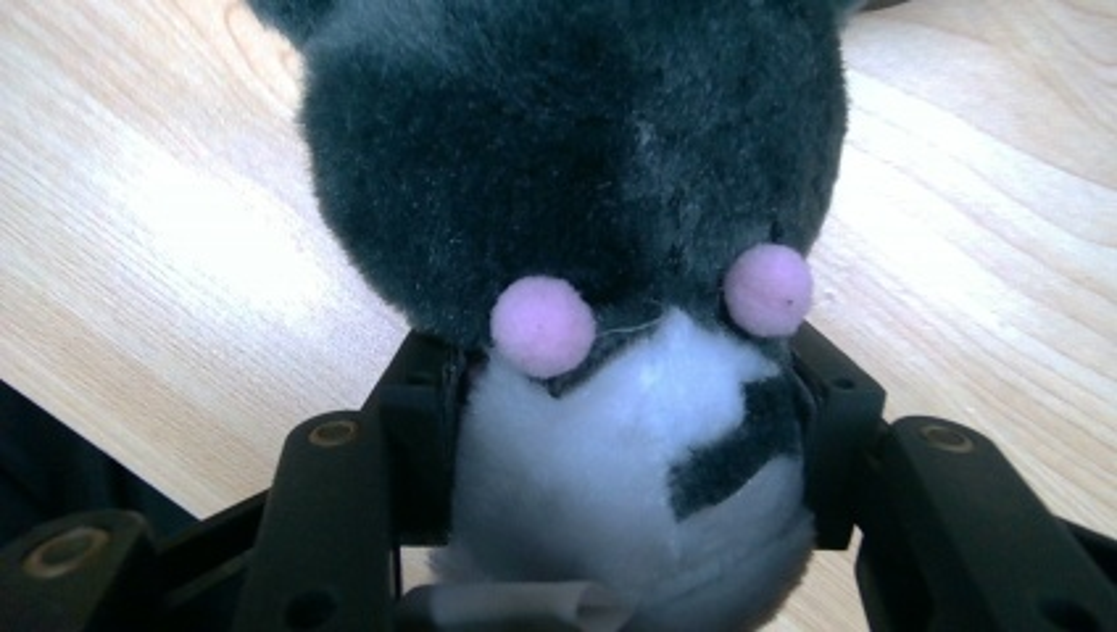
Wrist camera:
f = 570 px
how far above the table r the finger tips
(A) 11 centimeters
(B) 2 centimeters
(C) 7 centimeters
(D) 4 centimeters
C
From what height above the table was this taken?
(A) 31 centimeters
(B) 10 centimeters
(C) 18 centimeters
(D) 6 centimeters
C
